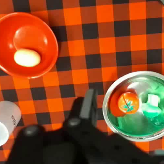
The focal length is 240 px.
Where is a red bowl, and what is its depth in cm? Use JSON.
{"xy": [29, 34], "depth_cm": 61.3}
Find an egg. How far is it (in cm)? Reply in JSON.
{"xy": [27, 58], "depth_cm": 58.6}
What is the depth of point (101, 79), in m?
0.65
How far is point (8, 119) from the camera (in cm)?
61.0
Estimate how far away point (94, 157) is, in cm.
9.4
